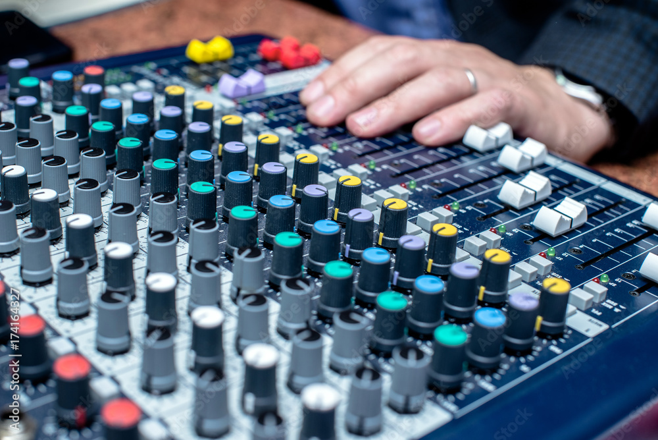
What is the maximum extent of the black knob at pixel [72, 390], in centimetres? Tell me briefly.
Roughly 1.8 centimeters at its longest.

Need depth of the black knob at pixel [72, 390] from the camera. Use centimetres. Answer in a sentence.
The black knob at pixel [72, 390] sits about 24.7 centimeters away.

